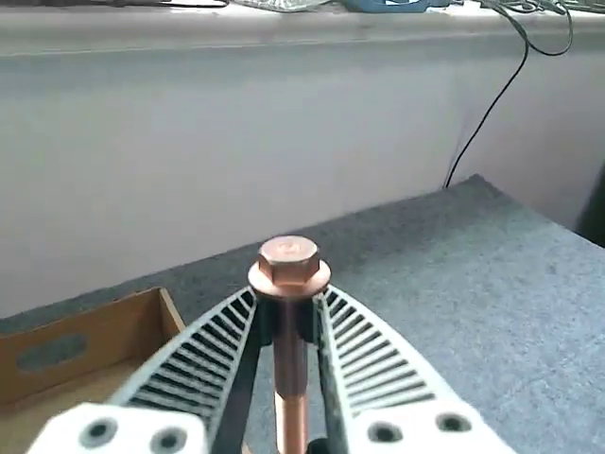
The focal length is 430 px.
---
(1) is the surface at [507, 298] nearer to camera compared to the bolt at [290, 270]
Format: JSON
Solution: {"result": false}
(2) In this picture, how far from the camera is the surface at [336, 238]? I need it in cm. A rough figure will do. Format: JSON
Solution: {"result_cm": 55}
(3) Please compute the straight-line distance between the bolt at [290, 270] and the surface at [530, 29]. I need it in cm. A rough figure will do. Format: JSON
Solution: {"result_cm": 66}
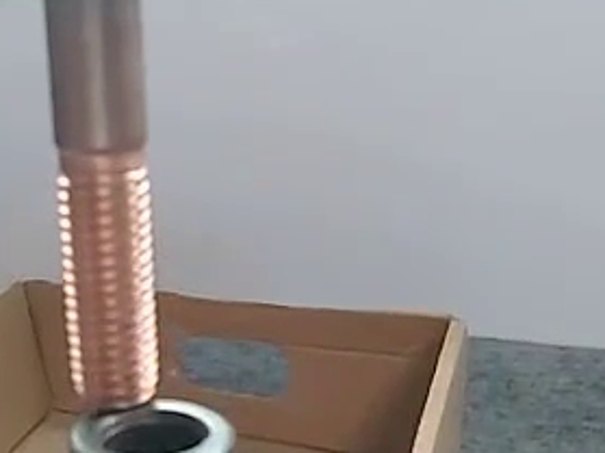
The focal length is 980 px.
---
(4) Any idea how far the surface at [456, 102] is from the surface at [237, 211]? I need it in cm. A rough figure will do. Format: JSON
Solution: {"result_cm": 13}
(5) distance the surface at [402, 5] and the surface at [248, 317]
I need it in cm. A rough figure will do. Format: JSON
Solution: {"result_cm": 15}
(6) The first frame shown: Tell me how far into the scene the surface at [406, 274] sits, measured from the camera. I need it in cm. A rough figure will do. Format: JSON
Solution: {"result_cm": 50}
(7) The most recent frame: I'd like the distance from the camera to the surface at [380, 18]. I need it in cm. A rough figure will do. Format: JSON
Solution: {"result_cm": 45}
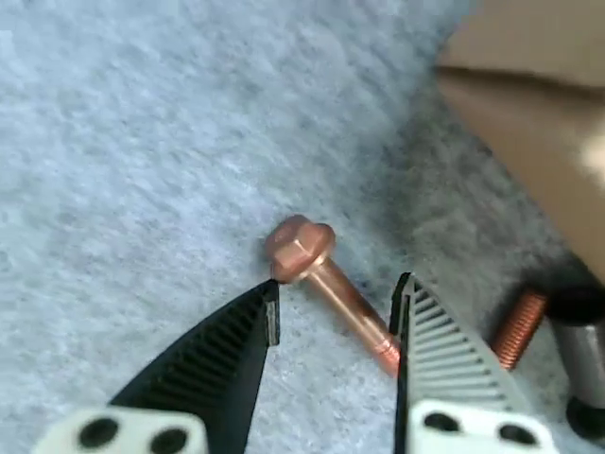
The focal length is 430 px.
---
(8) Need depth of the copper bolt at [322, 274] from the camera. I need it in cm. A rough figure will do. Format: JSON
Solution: {"result_cm": 11}
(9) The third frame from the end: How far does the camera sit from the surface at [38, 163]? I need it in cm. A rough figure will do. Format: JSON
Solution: {"result_cm": 37}
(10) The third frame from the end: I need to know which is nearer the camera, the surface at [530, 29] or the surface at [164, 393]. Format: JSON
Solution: {"result": "surface at [164, 393]"}
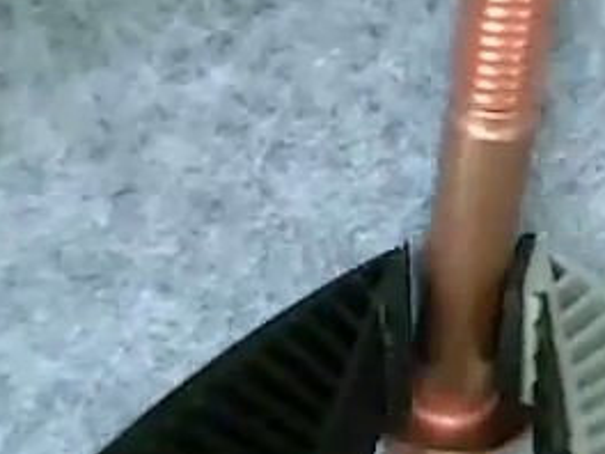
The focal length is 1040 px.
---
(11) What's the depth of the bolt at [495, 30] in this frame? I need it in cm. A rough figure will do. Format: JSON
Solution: {"result_cm": 10}
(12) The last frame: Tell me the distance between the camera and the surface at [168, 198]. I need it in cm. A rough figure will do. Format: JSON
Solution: {"result_cm": 12}
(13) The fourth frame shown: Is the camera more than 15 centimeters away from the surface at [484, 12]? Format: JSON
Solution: {"result": false}
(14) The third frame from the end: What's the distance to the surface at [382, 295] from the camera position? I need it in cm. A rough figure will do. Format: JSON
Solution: {"result_cm": 50}
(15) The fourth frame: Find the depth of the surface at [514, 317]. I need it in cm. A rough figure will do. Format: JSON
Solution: {"result_cm": 11}
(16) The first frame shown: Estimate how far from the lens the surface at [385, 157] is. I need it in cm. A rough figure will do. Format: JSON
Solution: {"result_cm": 59}
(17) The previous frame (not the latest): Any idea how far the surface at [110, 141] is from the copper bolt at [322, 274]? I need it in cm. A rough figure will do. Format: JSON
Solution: {"result_cm": 6}
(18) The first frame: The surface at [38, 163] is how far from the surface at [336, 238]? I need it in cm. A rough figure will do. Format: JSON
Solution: {"result_cm": 34}
